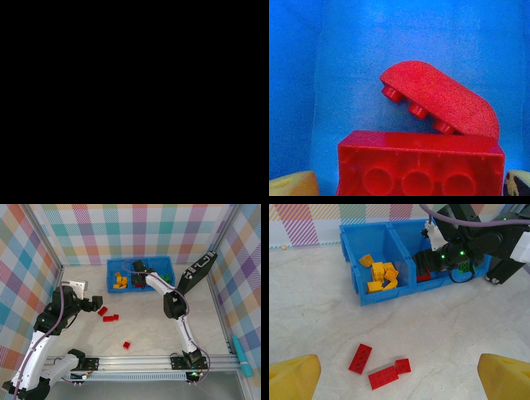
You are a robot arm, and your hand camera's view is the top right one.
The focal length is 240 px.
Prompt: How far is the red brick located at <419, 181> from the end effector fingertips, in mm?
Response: Looks like 4 mm.

